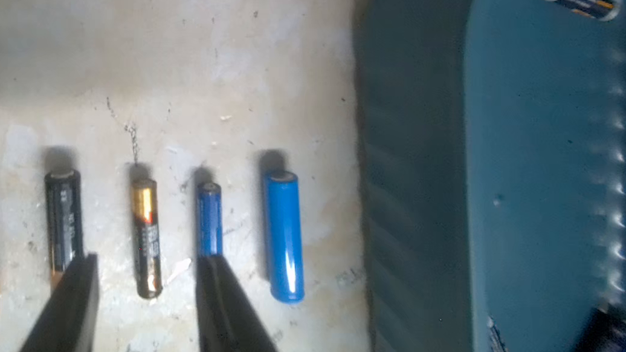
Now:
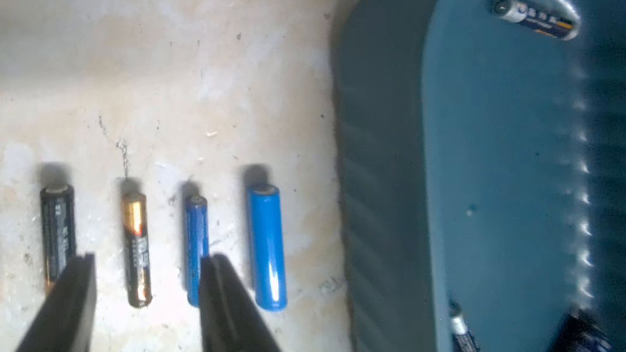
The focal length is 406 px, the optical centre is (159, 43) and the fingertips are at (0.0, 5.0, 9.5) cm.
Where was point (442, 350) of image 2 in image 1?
[479, 350]
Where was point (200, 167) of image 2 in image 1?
[213, 152]
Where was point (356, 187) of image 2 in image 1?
[381, 175]
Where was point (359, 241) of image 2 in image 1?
[383, 231]
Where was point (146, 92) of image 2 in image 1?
[157, 72]
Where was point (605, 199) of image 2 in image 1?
out of view
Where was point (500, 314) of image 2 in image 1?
[525, 308]
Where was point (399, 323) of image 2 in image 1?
[425, 318]
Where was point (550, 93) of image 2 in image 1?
[584, 77]
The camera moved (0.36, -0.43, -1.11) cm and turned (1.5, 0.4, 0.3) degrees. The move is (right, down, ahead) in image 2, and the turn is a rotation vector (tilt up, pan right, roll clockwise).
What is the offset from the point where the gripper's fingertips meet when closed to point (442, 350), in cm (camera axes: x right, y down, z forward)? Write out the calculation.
In image 1: (479, 350)
Lens distortion: small
Without the rotation = (479, 350) rotated by (-1.5, -0.4, -0.3) degrees = (483, 364)
Parallax in x = 483 − 442 = 41 px
Pixels from centre = 483 − 159 = 324 px
Depth = (focal length × move right − pixels from centre × move ahead) / parallax = (406 × 0.36 − 324 × (-1.11)) / 41 = (146.16 − (-359.64)) / 41 = 505.8 / 41 = 12.3 cm
Right of the camera ≈ 8.6 cm
Down from the camera ≈ 8.7 cm
From the fingertips = (right, down, depth) − fingertips = (8.6, 8.7, 12.3) − (0.0, 5.0, 9.5) = (8.6, 3.7, 2.8) cm
Between the fingers? no
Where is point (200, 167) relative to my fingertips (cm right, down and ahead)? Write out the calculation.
In image 1: (213, 152)
Lens distortion: small
Without the rotation = (213, 152) rotated by (-1.5, -0.4, -0.3) degrees = (211, 163)
Parallax in x = 211 − 200 = 11 px
Pixels from centre = 211 − 159 = 52 px
Depth = (focal length × move right − pixels from centre × move ahead) / parallax = (406 × 0.36 − 52 × (-1.11)) / 11 = (146.16 − (-57.72)) / 11 = 203.88 / 11 = 18.5 cm
Right of the camera ≈ 1.8 cm
Down from the camera ≈ 5.3 cm
From the fingertips = (right, down, depth) − fingertips = (1.8, 5.3, 18.5) − (0.0, 5.0, 9.5) = (1.8, 0.3, 9.0) cm
Between the fingers? no
